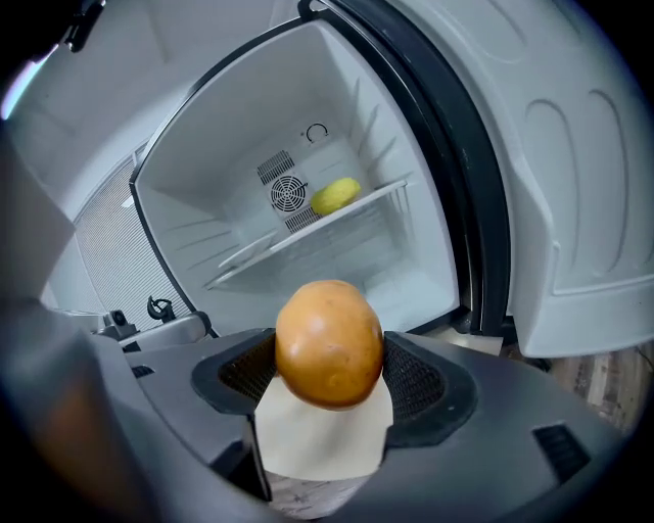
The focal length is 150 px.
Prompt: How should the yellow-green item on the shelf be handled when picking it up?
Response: Gently, without squeezing hard

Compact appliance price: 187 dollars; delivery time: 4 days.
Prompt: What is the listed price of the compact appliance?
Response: 187 dollars

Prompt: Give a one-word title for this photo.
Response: Refrigeration

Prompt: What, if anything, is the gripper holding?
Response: The gripper is holding a round, orange-brown item that looks like a fruit.

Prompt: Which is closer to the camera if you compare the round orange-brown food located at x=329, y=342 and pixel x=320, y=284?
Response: the round orange-brown food located at x=329, y=342

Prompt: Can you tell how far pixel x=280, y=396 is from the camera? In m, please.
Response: ~0.21 metres

